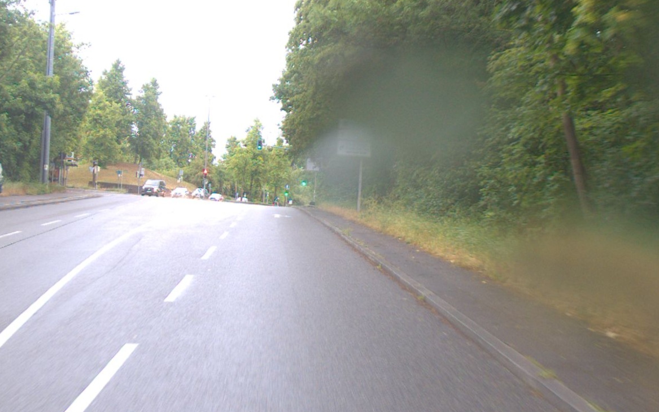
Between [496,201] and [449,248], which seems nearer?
[449,248]

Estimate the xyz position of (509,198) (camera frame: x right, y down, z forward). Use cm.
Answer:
(394, -17, 2007)

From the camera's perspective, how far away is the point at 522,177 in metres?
17.2

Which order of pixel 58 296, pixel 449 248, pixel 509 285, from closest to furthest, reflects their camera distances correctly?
pixel 58 296 < pixel 509 285 < pixel 449 248

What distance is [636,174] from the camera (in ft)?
42.6

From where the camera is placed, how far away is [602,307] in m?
9.70

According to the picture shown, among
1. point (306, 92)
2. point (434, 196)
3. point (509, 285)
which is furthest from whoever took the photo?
point (306, 92)

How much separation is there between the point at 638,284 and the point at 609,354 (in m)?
3.30

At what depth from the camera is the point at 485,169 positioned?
2074cm

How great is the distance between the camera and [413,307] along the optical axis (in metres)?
11.0

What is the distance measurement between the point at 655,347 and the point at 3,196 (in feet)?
125

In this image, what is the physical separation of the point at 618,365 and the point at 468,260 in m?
8.44

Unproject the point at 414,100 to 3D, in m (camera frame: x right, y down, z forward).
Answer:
(2.52, -3.00, 27.21)

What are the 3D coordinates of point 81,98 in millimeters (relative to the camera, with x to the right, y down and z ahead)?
(-17989, -7390, 65455)

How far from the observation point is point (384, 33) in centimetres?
2772

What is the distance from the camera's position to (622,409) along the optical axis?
5.83m

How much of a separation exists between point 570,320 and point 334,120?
36334mm

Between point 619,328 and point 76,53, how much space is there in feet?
225

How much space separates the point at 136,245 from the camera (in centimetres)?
1901

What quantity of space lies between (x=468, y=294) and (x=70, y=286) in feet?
17.2

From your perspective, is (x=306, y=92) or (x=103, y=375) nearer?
(x=103, y=375)

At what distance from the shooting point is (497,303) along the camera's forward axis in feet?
35.6

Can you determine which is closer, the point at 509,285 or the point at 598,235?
the point at 509,285
